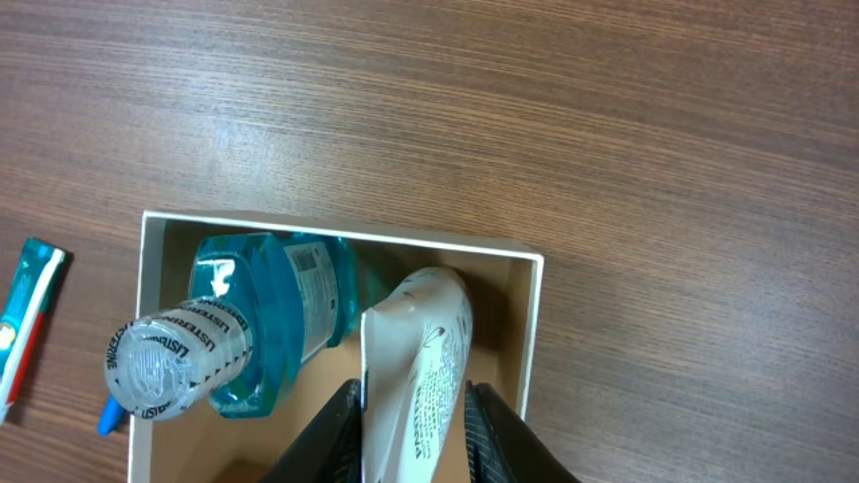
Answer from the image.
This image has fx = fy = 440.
Relative to where the hand is now, is the bottle at [275, 303] left or right?
Answer:
left
Relative to where the hand is now, is the toothpaste tube at [43, 256] left or right?
Answer:
left
How far ahead, along the approach direction, is the bottle at [275, 303] from the gripper fingers? Give it in inches. Round it. Just the number.
Answer:
3
